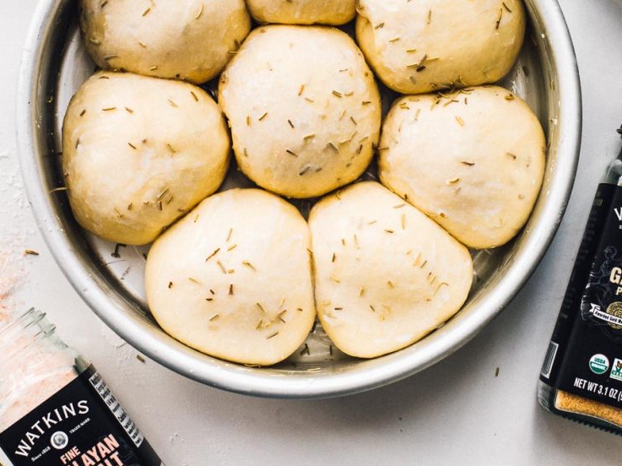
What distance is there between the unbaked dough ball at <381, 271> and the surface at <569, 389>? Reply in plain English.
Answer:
Straight-line distance, the unbaked dough ball at <381, 271> to the surface at <569, 389>: 0.092 meters.
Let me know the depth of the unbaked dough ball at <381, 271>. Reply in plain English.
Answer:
The unbaked dough ball at <381, 271> lies at roughly 0.578 meters from the camera.
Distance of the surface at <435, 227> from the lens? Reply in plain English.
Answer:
The distance from the camera to the surface at <435, 227> comes out to 0.588 meters.
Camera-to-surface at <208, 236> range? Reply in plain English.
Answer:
From the lens, the surface at <208, 236> is about 0.583 meters away.
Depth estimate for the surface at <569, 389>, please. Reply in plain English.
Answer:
The distance between the lens and the surface at <569, 389> is 0.589 meters.
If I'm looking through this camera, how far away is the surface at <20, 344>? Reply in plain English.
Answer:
The z-distance from the camera to the surface at <20, 344> is 0.602 meters.
